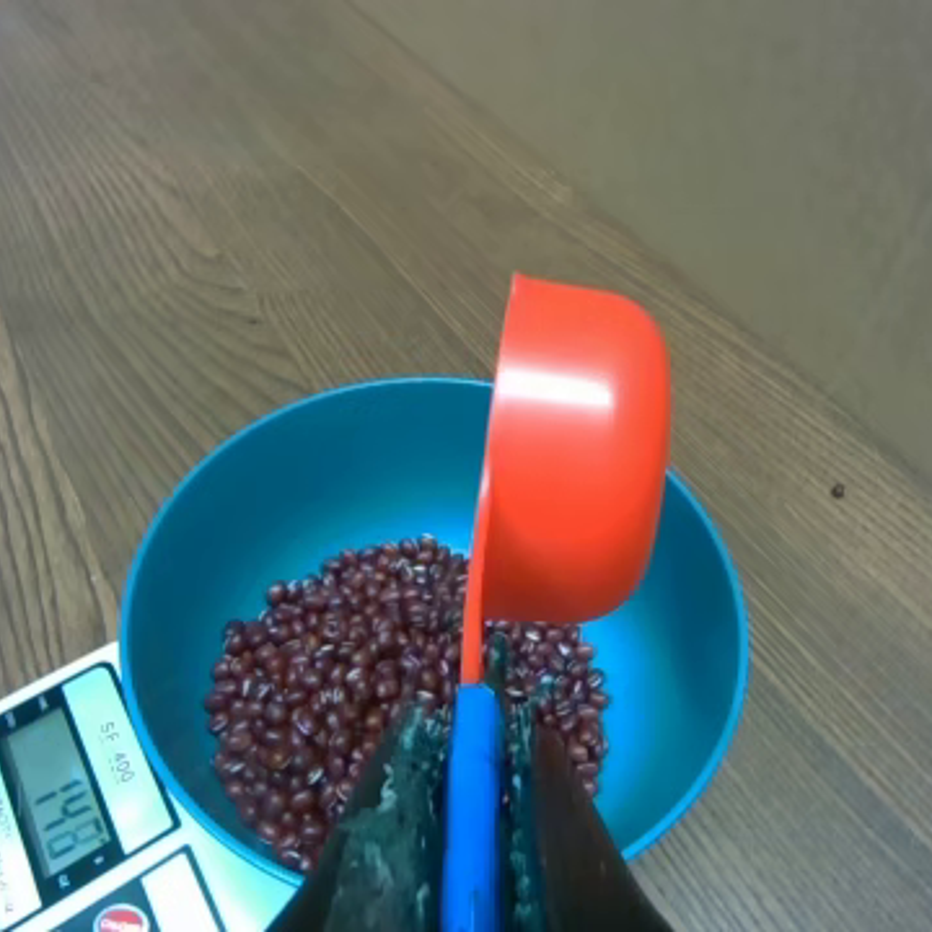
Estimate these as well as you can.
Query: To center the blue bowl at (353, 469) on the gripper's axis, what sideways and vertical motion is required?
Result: left by 52 millimeters, down by 55 millimeters
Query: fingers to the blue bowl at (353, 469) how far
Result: 211 millimeters
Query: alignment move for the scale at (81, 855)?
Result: left by 127 millimeters, down by 143 millimeters
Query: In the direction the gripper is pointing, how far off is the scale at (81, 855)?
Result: 109 millimeters
